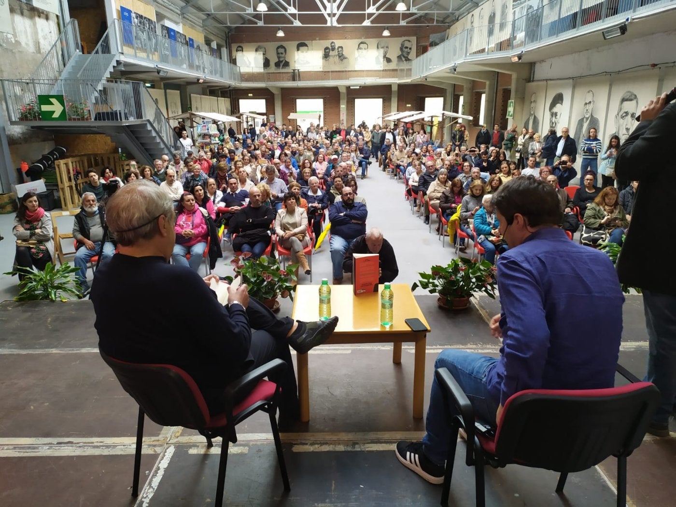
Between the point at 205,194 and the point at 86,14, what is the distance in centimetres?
1240

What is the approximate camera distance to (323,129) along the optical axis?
80.0 ft

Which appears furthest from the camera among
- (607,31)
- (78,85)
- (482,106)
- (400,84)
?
(400,84)

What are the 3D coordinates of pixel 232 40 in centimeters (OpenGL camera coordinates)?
(-629, 1277, -2798)

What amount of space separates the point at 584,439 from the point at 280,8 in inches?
1051

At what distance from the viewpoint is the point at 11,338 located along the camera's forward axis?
3.55m

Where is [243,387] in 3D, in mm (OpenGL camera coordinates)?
(-365, -518, -1799)

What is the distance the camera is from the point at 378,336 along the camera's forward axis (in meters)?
2.54

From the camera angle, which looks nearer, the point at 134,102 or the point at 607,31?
the point at 607,31

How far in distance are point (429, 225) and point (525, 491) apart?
238 inches

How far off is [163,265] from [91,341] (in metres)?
2.30

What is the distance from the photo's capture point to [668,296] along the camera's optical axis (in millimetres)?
2162

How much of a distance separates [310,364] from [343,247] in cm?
250

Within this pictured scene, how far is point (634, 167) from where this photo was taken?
80.9 inches

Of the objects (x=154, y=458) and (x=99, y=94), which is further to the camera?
(x=99, y=94)

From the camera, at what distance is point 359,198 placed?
6047mm

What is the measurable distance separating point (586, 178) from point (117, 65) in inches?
457

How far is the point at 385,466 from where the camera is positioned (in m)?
2.21

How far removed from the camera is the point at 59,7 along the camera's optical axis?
464 inches

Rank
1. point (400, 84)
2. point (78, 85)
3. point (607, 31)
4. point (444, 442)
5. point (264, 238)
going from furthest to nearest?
point (400, 84) > point (78, 85) > point (607, 31) > point (264, 238) > point (444, 442)

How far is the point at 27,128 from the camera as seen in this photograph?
10.7 m

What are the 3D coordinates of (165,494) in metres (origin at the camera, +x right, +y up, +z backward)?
(-0.76, -1.07, -2.07)

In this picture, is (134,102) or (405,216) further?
(134,102)
